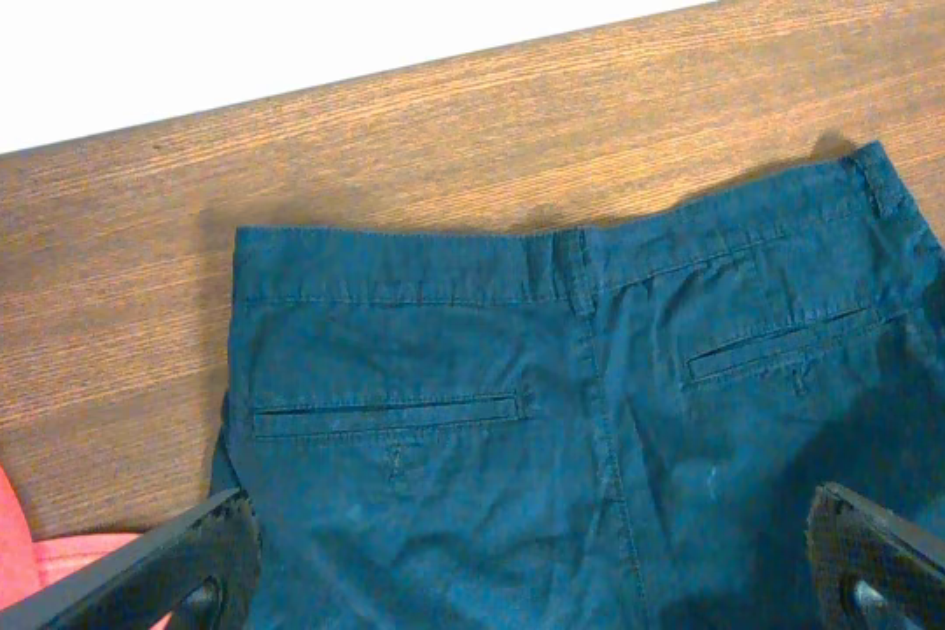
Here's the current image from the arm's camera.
**How far does the hand need to go straight ahead to be even with the fabric at <545, 419>? Use a full sentence.**
Projected onto the approach axis, the distance from the fingertips to the fabric at <545, 419> comes to 196mm.

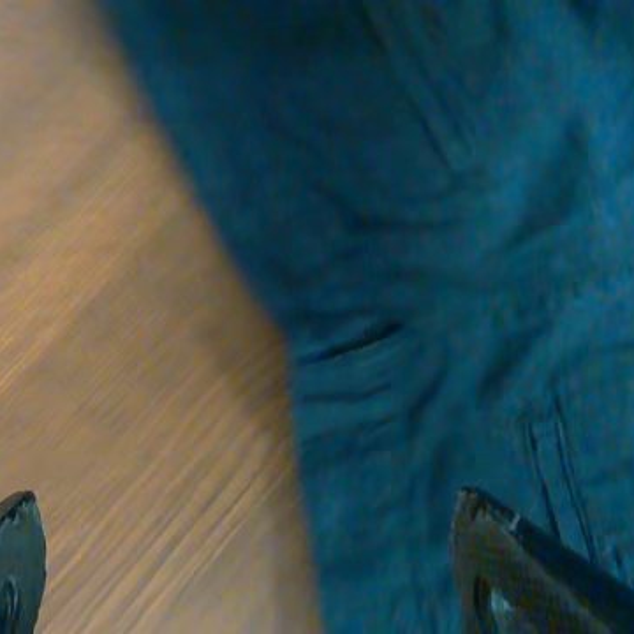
**How far does the hand need to go straight ahead to be even with the fabric at <502, 175>? Use a full sentence.**
Projected onto the approach axis, the distance from the fingertips to the fabric at <502, 175> comes to 167mm.

